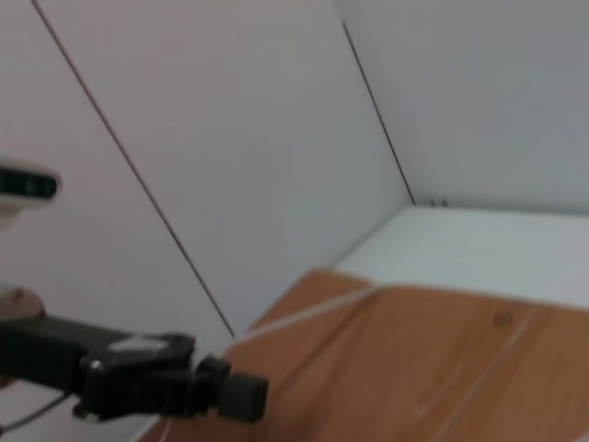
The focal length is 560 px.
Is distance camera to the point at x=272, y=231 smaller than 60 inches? Yes
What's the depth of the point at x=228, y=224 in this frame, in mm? 839 millimeters
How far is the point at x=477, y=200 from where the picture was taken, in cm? 87.9 centimeters
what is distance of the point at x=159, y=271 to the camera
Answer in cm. 80.2 centimeters
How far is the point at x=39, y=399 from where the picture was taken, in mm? 807 millimeters
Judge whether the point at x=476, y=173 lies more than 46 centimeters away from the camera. Yes
